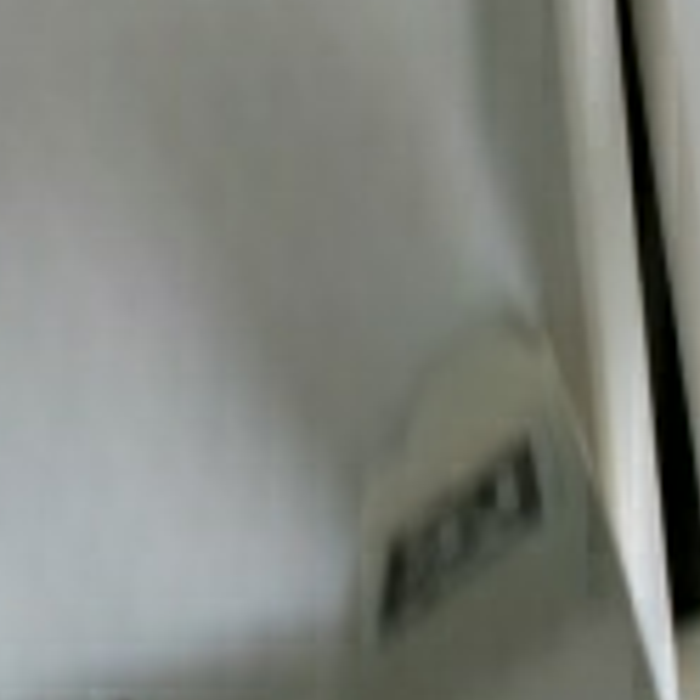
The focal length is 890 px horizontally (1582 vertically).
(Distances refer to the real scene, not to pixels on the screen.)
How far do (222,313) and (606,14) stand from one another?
0.239 ft

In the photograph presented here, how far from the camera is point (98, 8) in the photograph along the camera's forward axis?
0.161 meters

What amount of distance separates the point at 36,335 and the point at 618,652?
0.117 meters

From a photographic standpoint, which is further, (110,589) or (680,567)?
(110,589)

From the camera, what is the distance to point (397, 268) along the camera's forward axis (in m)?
0.158

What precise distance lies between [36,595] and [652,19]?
0.401ft

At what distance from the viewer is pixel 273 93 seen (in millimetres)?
158

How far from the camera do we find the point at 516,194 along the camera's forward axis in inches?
6.06

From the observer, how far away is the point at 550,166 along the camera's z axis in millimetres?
153

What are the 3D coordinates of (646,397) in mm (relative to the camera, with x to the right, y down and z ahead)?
(50, 5, 146)

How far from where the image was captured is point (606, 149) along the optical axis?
0.145m

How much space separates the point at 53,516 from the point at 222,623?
3.2 cm

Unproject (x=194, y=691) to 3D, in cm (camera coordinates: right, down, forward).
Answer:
(-2.8, 3.5, 16.9)

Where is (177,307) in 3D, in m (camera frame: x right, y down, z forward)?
(-0.030, -0.004, 0.164)

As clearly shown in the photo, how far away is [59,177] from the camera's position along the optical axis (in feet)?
0.539

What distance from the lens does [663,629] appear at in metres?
0.145

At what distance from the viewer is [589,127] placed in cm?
14.7

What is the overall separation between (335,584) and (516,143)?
0.055m

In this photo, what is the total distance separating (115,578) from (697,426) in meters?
0.104

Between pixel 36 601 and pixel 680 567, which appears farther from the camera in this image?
pixel 36 601
